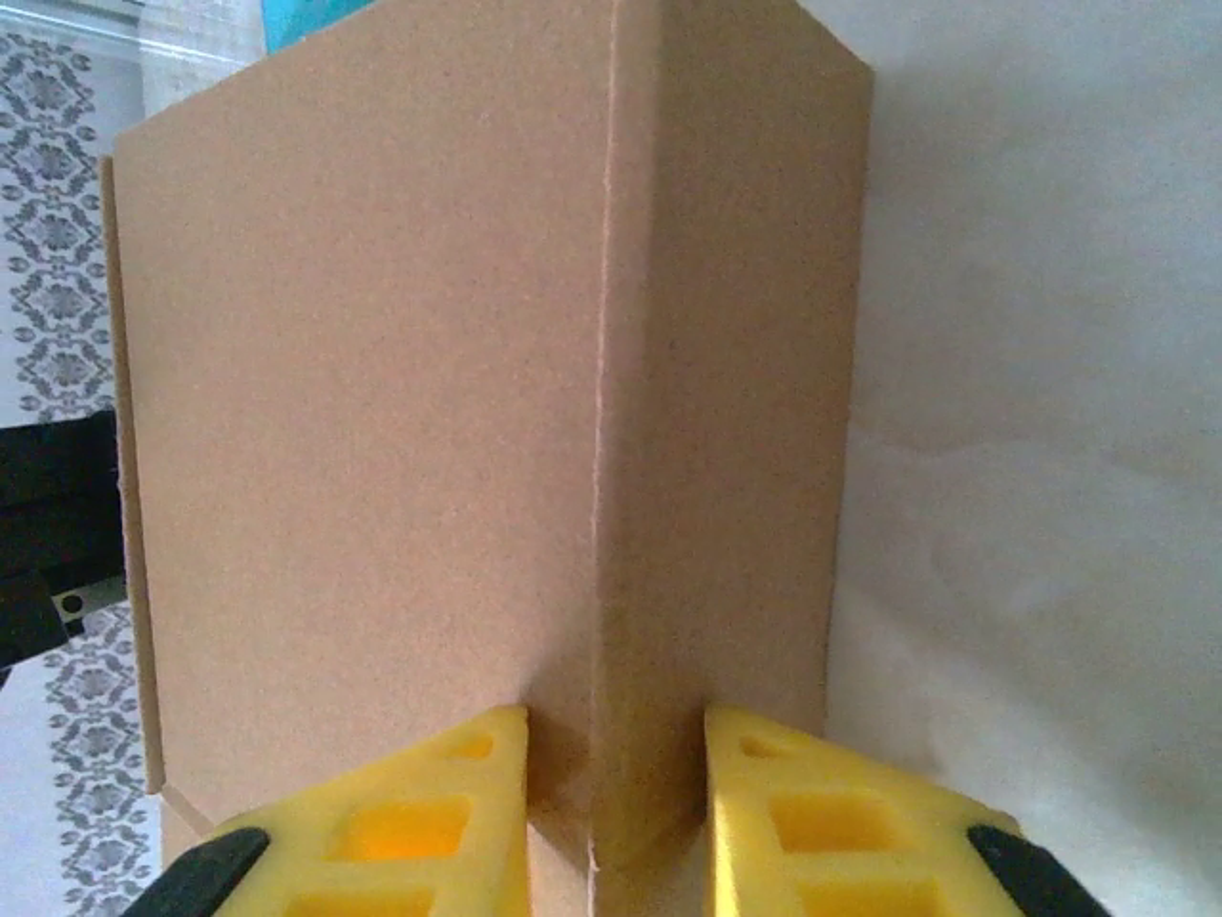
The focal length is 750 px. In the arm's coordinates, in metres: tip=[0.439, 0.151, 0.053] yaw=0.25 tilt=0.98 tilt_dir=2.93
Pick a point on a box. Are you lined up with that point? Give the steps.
Box: at (480, 363)
Going straight down, the gripper lands at: (616, 750)
Offset right in the image ~ -0.007 m
Offset up in the image ~ 0.047 m
Image right, in the arm's axes = (cos(yaw), sin(yaw)) = (cos(0.25), sin(0.25)) = (0.969, 0.247)
Image up, in the arm's axes = (-sin(yaw), cos(yaw)) = (-0.247, 0.969)
Move = offset right * image right + offset up * image up = -0.007 * (0.969, 0.247) + 0.047 * (-0.247, 0.969) = (-0.018, 0.044) m
New position = tip + move = (0.439, 0.151) + (-0.018, 0.044) = (0.421, 0.195) m
Length of the move = sqrt((-0.018)**2 + 0.044**2) = 0.048 m
Lined up (within 0.02 m)? 0.048 >= 0.02, so no
